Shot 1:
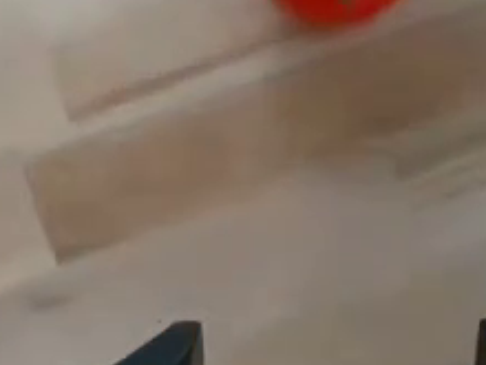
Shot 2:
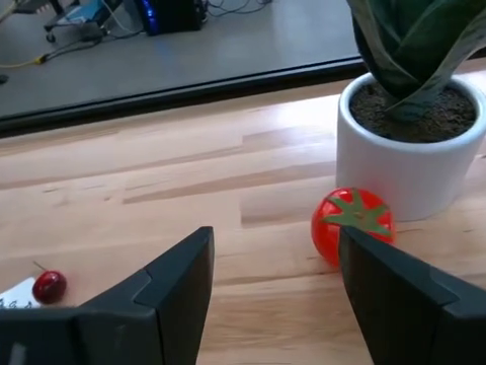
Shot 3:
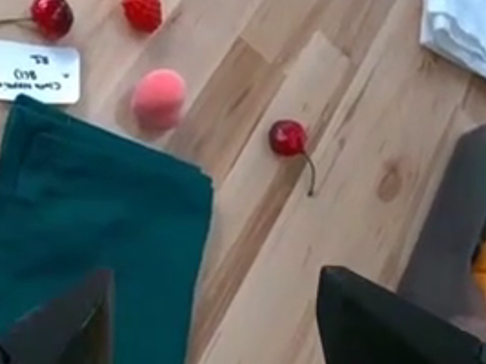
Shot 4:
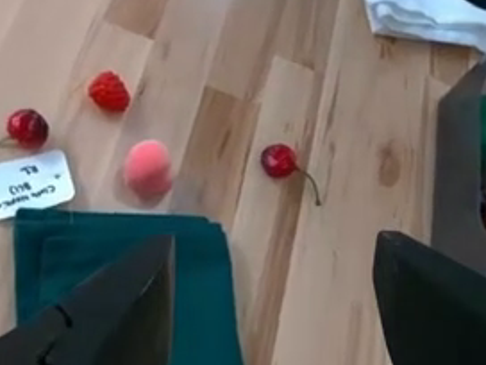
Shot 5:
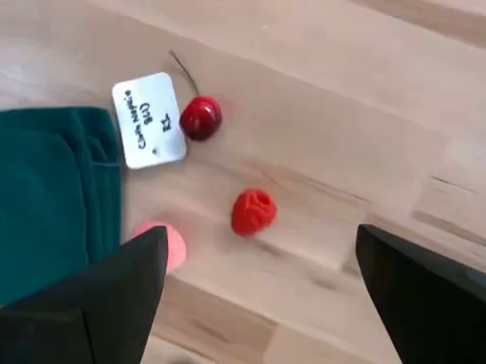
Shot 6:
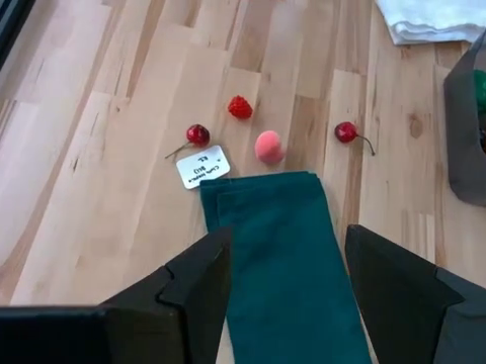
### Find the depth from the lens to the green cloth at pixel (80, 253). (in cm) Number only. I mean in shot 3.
30.7

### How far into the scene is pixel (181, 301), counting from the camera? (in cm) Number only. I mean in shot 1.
24.5

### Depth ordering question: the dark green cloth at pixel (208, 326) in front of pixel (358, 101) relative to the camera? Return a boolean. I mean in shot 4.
True

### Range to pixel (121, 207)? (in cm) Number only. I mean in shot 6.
33.2

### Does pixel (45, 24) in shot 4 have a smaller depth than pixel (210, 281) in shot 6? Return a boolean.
False

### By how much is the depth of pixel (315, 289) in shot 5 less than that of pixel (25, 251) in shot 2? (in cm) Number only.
10.2

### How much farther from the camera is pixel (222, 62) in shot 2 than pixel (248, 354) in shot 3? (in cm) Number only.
183.6

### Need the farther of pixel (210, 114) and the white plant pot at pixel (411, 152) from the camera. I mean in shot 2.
pixel (210, 114)

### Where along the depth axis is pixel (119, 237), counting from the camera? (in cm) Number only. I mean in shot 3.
32.0

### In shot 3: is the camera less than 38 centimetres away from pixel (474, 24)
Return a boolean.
False

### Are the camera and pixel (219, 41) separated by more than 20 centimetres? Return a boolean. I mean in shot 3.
True

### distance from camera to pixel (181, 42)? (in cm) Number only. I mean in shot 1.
25.2

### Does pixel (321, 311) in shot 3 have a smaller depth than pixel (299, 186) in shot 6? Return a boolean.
True

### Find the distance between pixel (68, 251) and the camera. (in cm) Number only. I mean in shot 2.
28.6

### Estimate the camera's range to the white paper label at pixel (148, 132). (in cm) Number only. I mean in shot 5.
18.6

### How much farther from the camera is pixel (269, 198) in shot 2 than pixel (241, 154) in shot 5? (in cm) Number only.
10.0

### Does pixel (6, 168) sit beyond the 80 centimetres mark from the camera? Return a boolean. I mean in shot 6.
False

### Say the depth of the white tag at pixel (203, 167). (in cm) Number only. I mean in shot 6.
34.8

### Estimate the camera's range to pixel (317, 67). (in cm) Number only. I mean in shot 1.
24.8

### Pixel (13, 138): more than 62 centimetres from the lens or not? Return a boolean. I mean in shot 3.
False

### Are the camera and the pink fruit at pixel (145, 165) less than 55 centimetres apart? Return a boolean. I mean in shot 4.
True

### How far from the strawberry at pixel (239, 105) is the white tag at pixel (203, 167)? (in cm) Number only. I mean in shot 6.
7.7

